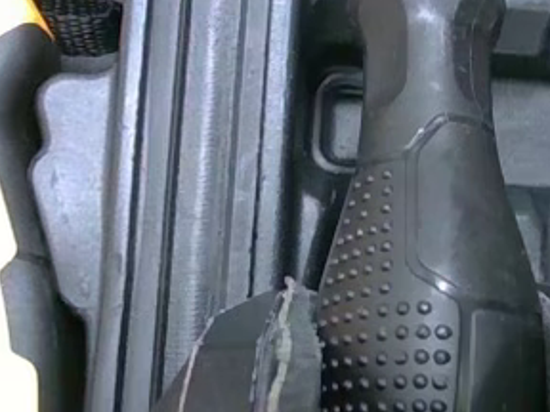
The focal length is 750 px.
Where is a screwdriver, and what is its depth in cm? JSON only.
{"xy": [432, 382], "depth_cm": 7.7}
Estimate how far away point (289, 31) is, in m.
0.11
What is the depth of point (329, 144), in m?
0.12
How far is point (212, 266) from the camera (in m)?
0.10
